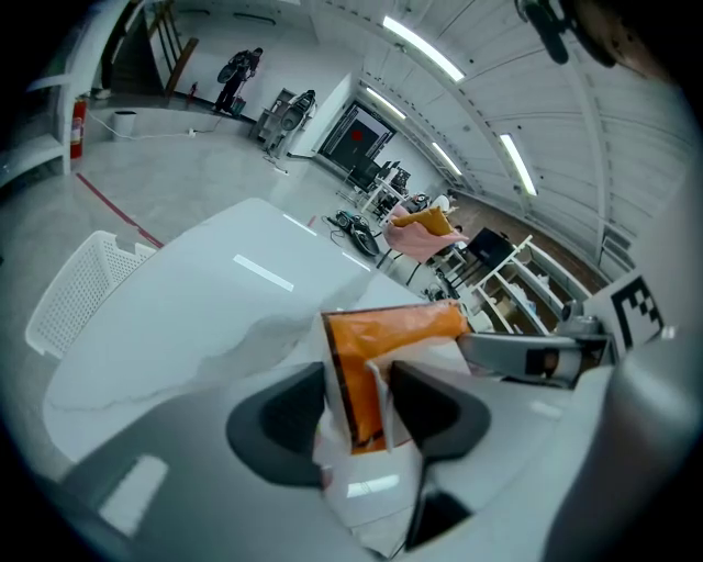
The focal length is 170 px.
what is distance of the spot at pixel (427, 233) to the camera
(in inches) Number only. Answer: 57.5
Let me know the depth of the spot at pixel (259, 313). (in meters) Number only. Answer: 0.173
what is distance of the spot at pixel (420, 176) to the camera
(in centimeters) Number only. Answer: 490.6
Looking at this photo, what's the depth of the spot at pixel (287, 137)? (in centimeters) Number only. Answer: 238.7
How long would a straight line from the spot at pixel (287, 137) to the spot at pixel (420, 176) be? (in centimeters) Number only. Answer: 437.3
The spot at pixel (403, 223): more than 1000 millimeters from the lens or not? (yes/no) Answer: Yes.
